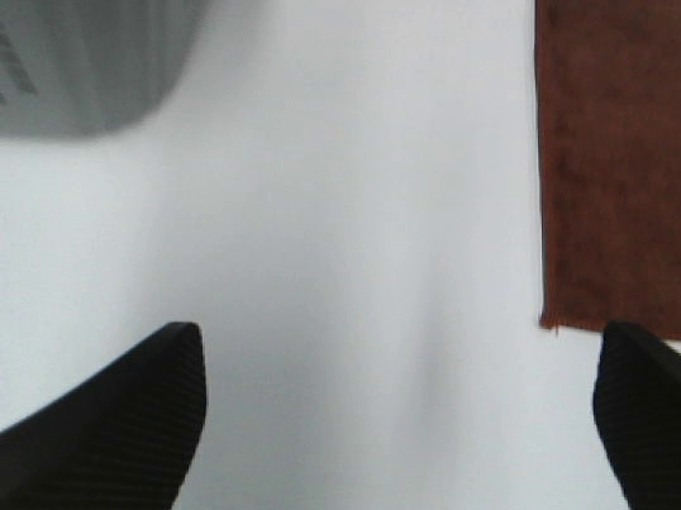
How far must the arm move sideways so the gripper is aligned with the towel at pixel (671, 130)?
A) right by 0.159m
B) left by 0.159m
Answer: A
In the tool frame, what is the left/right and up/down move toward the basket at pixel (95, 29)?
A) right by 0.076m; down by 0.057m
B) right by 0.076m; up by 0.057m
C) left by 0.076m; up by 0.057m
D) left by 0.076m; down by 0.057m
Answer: C
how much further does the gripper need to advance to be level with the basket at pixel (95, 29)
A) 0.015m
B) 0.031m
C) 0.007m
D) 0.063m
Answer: D
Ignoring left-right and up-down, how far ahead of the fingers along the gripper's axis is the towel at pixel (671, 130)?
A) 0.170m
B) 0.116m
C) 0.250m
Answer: C
